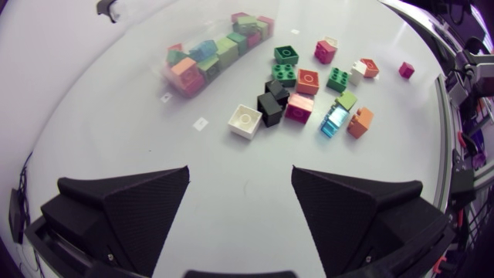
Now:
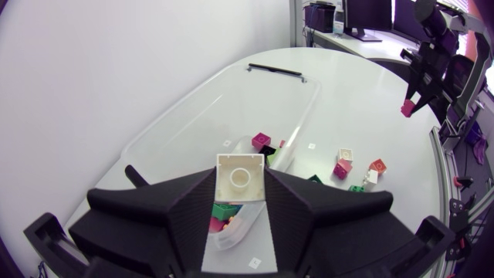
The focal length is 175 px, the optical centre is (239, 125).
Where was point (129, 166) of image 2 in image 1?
[102, 0]
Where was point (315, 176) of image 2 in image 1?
[289, 47]
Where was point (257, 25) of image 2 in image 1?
out of view
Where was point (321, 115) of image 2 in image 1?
[313, 15]
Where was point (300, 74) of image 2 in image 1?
out of view
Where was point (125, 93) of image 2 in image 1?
out of view
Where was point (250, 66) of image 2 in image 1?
out of view
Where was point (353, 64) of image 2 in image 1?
out of view
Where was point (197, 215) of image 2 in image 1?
on the gripper
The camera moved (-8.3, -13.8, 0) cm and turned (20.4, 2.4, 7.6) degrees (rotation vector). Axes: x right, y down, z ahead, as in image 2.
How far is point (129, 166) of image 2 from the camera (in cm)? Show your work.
Match in image 1: (102, 0)
Lens distortion: too large to triangulate
Depth by eye ≈ 17.4 cm
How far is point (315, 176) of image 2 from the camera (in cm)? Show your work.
Match in image 1: (289, 47)
Lens distortion: too large to triangulate
Depth by eye ≈ 30.6 cm
